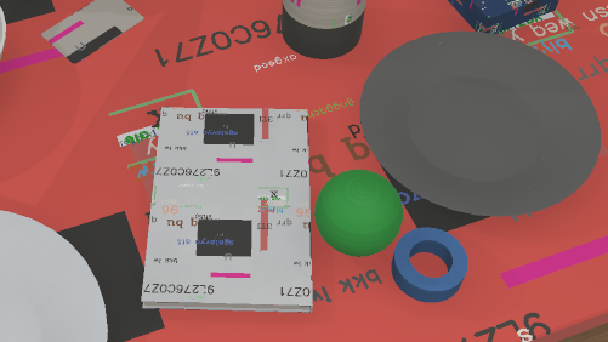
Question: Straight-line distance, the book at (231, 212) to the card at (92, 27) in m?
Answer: 0.257 meters

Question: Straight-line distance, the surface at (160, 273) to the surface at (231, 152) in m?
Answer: 0.126 meters

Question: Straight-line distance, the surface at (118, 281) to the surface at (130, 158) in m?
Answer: 0.118 meters

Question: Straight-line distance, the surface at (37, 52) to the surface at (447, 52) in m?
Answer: 0.380 meters

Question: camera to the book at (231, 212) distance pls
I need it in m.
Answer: 0.679 meters

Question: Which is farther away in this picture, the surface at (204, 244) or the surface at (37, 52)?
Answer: The surface at (37, 52)

